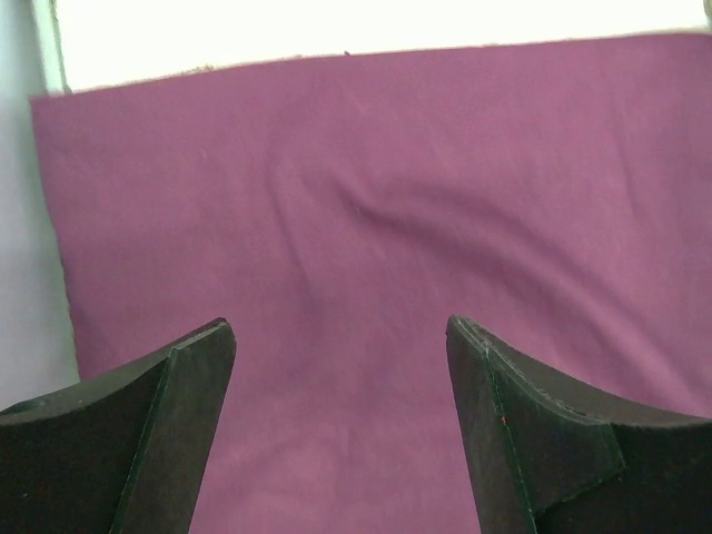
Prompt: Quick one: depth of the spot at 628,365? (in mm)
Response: 247 millimetres

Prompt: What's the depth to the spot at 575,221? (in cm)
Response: 24 centimetres

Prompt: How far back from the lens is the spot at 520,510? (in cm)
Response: 8 centimetres

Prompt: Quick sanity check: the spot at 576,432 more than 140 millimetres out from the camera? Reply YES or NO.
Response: NO

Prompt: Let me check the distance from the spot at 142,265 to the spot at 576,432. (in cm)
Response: 25 centimetres

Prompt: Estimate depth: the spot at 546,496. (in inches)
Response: 3 inches

